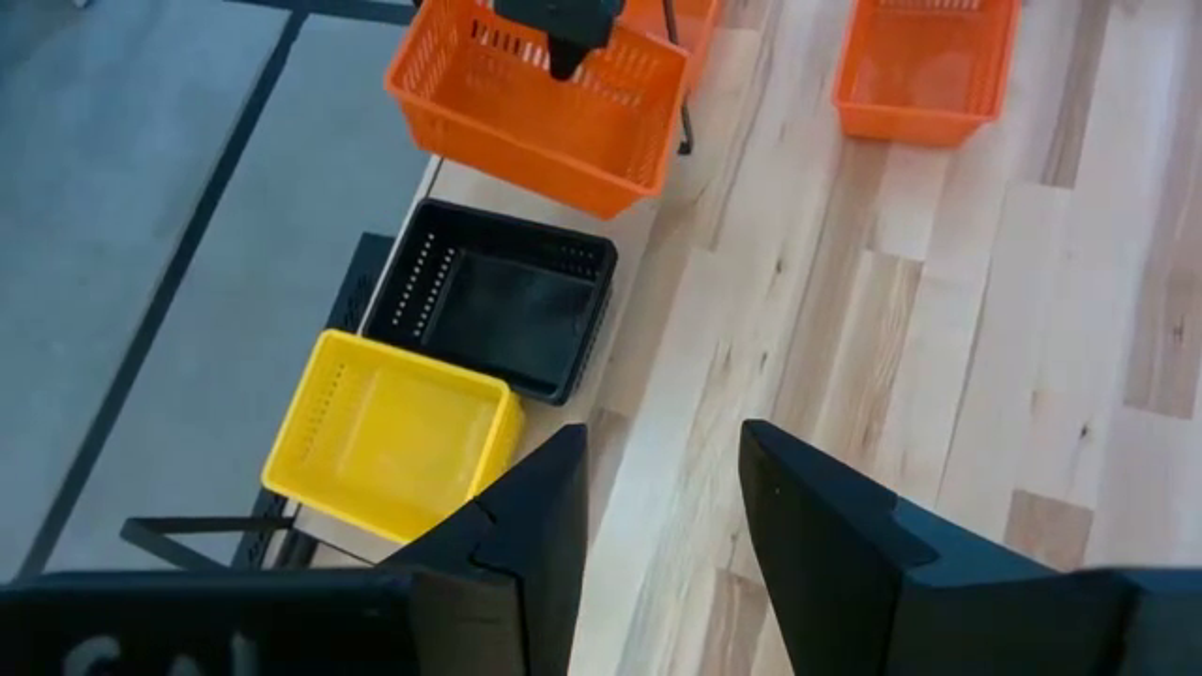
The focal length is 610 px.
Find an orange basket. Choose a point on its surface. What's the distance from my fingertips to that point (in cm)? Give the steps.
Where the fingertips would meet: pixel (663, 450), depth: about 11.0 cm
Orange basket: pixel (573, 138), depth: about 42.1 cm
Forward = object depth - fingertip depth = 42.1 - 11.0 = 31.1 cm
Right of the fingertips: about -3.3 cm
Down from the fingertips: about -16.2 cm
Straight-line distance = sqrt(forward^2 + right^2 + down^2) = sqrt(31.1^2 + (-3.3)^2 + (-16.2)^2) = 35.2 cm
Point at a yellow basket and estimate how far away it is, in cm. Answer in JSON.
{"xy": [402, 423], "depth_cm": 45.3}
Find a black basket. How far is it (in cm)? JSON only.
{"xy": [494, 297], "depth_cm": 48.7}
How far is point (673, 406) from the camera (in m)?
0.473
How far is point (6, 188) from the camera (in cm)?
200.7
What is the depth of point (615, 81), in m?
0.414
